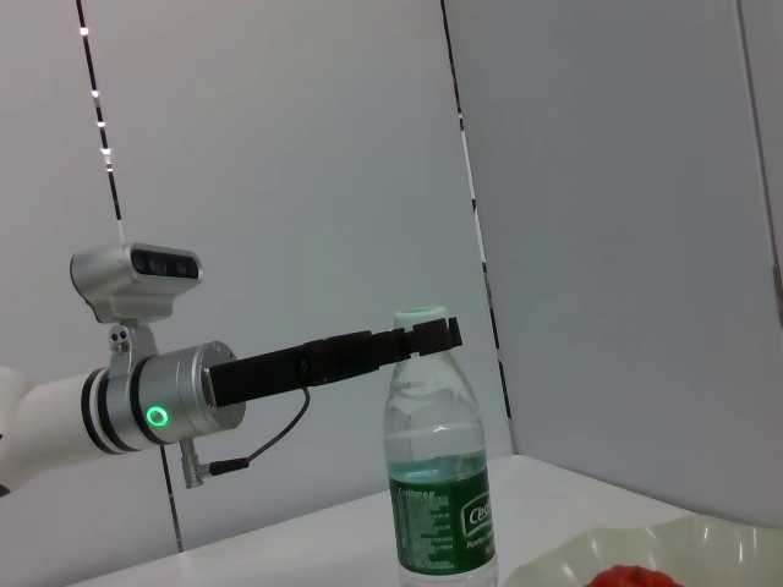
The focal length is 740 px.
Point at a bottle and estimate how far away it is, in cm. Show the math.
Location: (433, 431)
Endpoints: (389, 477), (485, 467)
Size in pixels = sqrt((485 - 389)^2 + (477 - 467)^2) = 97 px
Actual size: about 5.8 cm
Depth = focal length * actual size / size in pixels = 740 * 5.8 / 97 = 44.2 cm
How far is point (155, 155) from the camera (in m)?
0.789
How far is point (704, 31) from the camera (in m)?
0.572
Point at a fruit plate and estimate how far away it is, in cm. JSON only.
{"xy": [702, 550], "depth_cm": 48.2}
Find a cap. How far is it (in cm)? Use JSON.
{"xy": [406, 318], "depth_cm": 45.3}
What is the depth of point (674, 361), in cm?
65.5
